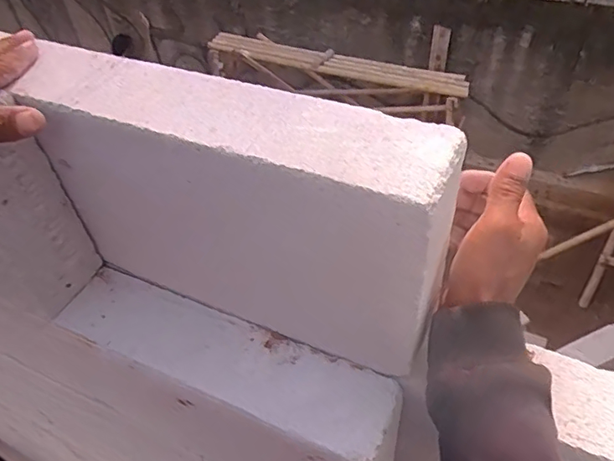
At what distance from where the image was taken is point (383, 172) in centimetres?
29.8

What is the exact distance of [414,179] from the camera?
292 mm

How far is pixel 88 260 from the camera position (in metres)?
0.510

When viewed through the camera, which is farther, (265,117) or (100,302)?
(100,302)

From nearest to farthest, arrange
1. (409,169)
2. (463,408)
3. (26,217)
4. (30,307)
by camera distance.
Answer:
(409,169) < (463,408) < (26,217) < (30,307)

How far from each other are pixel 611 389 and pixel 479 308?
15.2cm

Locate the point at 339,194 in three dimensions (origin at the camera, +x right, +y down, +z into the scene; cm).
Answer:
(1.9, -2.1, 30.4)

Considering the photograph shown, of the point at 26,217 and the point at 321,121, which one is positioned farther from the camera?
the point at 26,217

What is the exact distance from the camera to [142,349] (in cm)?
46.2

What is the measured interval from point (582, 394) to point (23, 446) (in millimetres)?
1740

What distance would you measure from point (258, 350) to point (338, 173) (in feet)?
0.688

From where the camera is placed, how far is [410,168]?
298 mm

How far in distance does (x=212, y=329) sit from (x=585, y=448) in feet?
0.996

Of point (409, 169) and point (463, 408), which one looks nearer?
point (409, 169)

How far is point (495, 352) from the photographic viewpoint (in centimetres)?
33.7

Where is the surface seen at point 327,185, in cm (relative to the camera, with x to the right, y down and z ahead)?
(1.2, -2.6, 30.2)

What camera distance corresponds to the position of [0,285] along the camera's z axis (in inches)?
19.40

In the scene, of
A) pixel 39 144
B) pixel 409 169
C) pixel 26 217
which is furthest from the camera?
pixel 26 217

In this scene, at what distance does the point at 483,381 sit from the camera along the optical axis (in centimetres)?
32.9

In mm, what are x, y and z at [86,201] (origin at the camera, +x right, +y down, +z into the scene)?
(-200, -26, 470)

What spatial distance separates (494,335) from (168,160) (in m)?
0.248

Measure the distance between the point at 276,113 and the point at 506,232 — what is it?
0.171 metres

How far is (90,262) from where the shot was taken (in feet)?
1.678
